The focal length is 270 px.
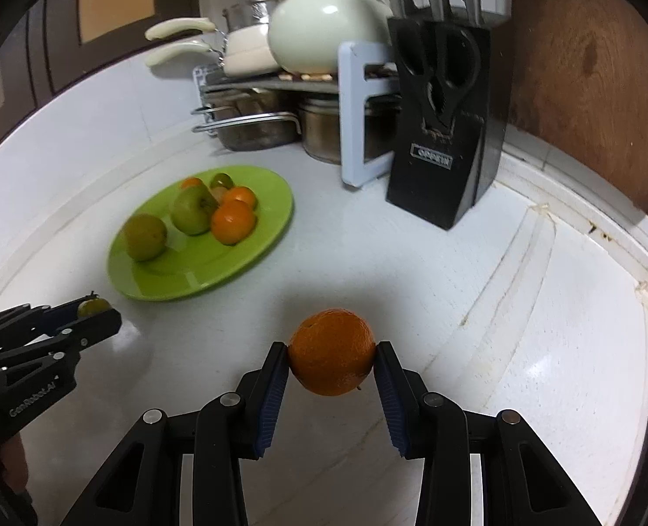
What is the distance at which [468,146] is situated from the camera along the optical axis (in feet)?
0.624

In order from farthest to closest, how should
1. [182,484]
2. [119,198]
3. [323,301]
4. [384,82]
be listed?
[119,198] > [384,82] > [323,301] > [182,484]

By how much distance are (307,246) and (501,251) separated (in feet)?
0.629

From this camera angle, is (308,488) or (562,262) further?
(562,262)

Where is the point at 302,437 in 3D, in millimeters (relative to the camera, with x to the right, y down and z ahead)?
(-13, 101, 132)

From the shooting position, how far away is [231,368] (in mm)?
164

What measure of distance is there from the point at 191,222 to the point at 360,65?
0.707ft

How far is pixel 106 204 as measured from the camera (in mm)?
363

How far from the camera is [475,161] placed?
198 mm

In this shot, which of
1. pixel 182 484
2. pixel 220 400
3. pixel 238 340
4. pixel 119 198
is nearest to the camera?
pixel 220 400

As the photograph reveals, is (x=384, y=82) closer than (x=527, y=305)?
No

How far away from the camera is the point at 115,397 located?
14.2 centimetres

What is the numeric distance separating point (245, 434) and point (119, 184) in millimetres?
556

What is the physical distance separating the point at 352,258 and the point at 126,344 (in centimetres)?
21.2

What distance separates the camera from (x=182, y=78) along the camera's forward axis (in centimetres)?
39.2

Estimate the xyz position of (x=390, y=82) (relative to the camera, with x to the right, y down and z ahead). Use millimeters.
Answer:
(68, -192, 232)

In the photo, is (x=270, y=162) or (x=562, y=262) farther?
(x=270, y=162)

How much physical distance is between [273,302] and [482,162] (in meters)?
0.226

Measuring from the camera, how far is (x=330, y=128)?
317 millimetres

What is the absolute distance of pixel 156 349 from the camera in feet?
0.571

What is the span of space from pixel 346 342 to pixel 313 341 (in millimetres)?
13

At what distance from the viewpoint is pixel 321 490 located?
0.108m

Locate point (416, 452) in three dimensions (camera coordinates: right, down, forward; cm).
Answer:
(2.6, 5.3, 5.9)
